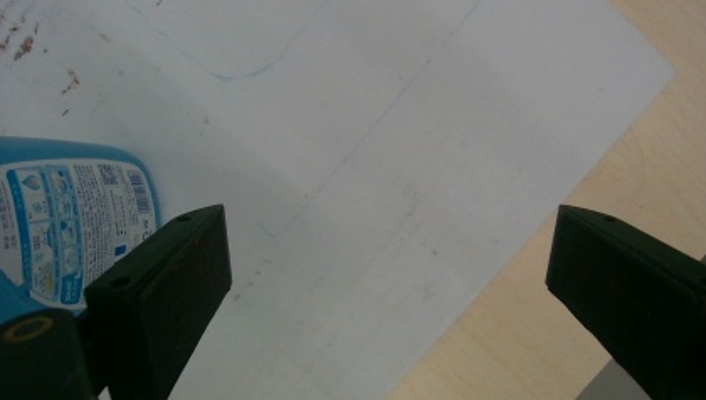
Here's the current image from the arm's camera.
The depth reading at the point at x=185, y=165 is 22.8cm.
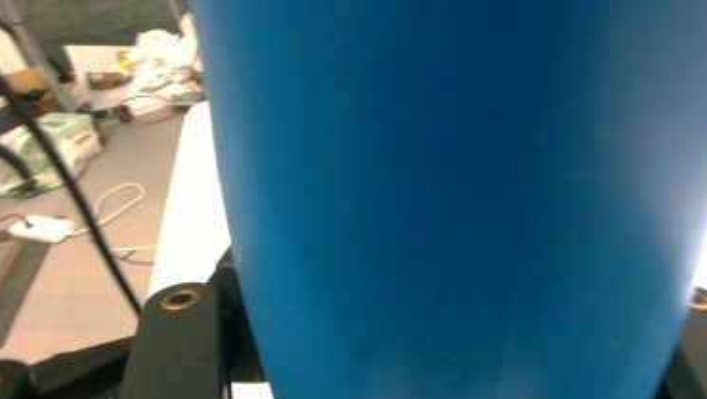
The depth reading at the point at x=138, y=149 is 234.6cm.
